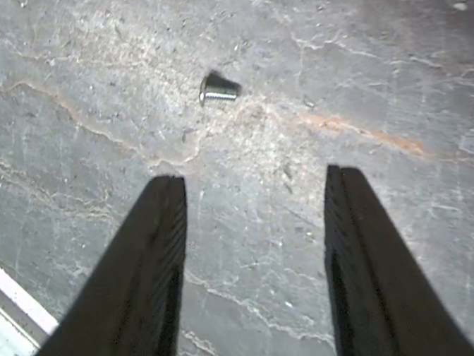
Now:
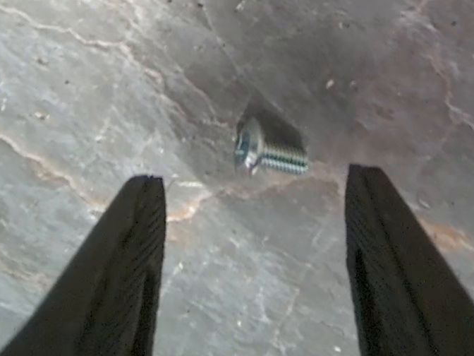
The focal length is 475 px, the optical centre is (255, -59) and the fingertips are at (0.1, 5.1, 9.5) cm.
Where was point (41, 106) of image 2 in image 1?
[116, 108]
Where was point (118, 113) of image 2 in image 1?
[148, 100]
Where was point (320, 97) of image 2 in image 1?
[234, 57]
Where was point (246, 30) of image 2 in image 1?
[190, 33]
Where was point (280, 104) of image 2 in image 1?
[218, 68]
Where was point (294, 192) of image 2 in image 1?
[242, 119]
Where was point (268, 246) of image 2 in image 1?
[242, 161]
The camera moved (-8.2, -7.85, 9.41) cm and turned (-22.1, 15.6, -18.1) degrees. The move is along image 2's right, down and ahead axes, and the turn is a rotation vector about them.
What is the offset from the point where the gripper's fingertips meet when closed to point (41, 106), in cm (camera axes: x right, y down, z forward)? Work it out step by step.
In image 1: (116, 108)
Lens distortion: small
With the camera's turn undone = (116, 108) rotated by (22.1, -15.6, 18.1) degrees = (-52, -148)
Parallax in y = -148 − 106 = -254 px
Pixels from centre = -148 − (-59) = -89 px
Depth = (focal length × move down − pixels from centre × move ahead) / parallax = (475 × (-7.85) − (-89) × 9.41) / (-254) = (-3728.75 − (-837.49)) / (-254) = -2891.26 / (-254) = 11.4 cm
Right of the camera ≈ -5.1 cm
Down from the camera ≈ 3.7 cm
From the fingertips = (right, down, depth) − fingertips = (-5.1, 3.7, 11.4) − (0.1, 5.1, 9.5) = (-5.2, -1.4, 1.9) cm
Is that point where the fingertips would close? no
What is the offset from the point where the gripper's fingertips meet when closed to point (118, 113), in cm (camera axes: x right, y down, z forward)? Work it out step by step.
In image 1: (148, 100)
Lens distortion: small
With the camera's turn undone = (148, 100) rotated by (22.1, -15.6, 18.1) degrees = (-12, -145)
Parallax in y = -145 − 113 = -258 px
Pixels from centre = -145 − (-59) = -86 px
Depth = (focal length × move down − pixels from centre × move ahead) / parallax = (475 × (-7.85) − (-86) × 9.41) / (-258) = (-3728.75 − (-809.26)) / (-258) = -2919.49 / (-258) = 11.3 cm
Right of the camera ≈ -3.3 cm
Down from the camera ≈ 3.8 cm
From the fingertips = (right, down, depth) − fingertips = (-3.3, 3.8, 11.3) − (0.1, 5.1, 9.5) = (-3.4, -1.3, 1.8) cm
Is that point where the fingertips would close? no
